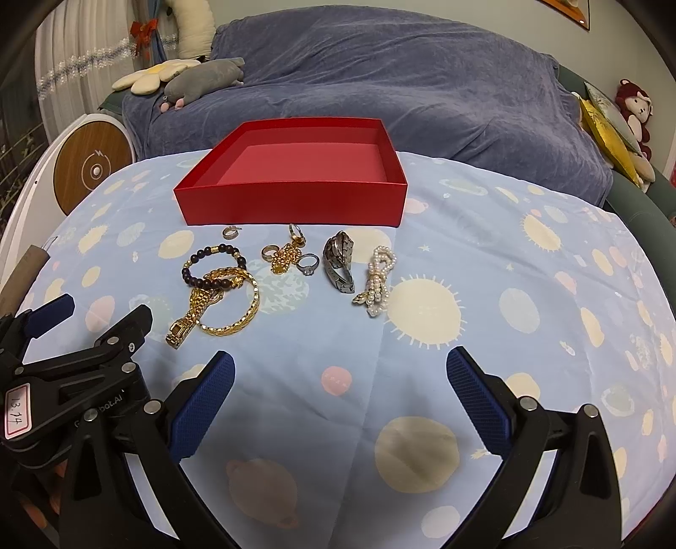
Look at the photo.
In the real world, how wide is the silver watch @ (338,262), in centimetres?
approx. 2.3 cm
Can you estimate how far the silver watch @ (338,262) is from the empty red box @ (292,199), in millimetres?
approx. 78 mm
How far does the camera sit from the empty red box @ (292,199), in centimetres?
approx. 23.7 cm
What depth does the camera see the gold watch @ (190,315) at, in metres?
approx. 0.183 m
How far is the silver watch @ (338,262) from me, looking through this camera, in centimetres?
approx. 21.7 cm
